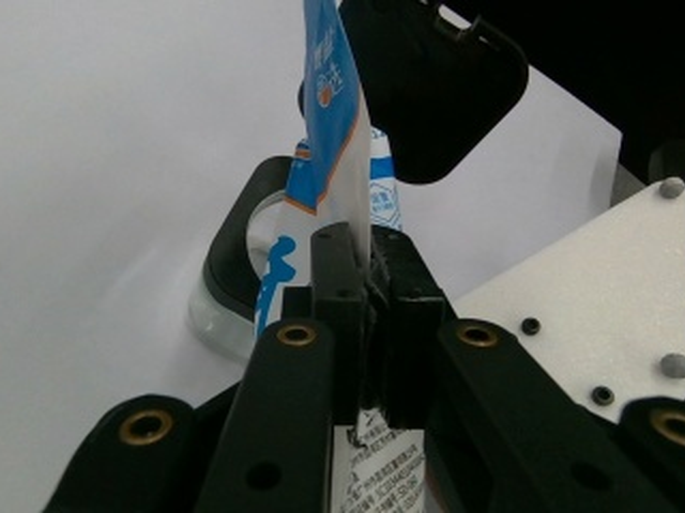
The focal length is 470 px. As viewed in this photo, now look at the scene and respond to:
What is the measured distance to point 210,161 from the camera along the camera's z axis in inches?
11.11

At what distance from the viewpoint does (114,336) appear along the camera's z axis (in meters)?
0.221

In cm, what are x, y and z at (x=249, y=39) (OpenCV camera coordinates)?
(-6.9, -16.0, 33.6)

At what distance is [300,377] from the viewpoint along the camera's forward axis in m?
0.065

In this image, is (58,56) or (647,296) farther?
(58,56)

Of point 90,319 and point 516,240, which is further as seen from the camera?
point 516,240

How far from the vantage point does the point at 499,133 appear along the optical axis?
1.331ft

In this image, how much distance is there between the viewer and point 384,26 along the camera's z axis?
16.7cm

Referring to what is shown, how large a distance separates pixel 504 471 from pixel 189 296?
0.691ft

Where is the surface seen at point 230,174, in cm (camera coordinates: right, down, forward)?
(-7.0, -5.1, 28.4)

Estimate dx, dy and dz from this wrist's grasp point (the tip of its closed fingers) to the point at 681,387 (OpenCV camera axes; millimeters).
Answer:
(79, 30, 4)

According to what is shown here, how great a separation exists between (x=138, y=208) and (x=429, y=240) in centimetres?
18.9

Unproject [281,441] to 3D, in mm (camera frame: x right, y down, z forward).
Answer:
(-7, 21, 53)

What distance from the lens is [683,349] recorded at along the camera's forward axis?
116mm

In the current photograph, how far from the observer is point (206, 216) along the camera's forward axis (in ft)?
0.874

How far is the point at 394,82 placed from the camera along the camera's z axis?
181 mm

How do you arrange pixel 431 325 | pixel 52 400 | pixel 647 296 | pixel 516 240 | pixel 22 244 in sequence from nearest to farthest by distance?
pixel 431 325 < pixel 647 296 < pixel 52 400 < pixel 22 244 < pixel 516 240

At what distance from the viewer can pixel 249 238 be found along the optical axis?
0.595 feet

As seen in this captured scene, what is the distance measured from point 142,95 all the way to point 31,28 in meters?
0.076

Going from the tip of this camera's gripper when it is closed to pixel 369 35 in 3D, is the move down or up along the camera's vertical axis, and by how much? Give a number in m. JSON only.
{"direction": "up", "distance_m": 0.083}

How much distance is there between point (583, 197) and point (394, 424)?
15.42 inches

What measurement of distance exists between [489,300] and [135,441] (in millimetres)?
102

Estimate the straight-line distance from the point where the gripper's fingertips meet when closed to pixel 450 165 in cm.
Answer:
10.7

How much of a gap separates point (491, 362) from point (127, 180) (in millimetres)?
243

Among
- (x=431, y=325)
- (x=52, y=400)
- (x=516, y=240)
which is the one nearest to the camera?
(x=431, y=325)

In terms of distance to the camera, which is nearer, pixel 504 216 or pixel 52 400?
pixel 52 400

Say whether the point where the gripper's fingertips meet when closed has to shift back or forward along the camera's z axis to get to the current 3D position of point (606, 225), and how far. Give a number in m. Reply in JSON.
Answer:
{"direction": "forward", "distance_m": 0.020}
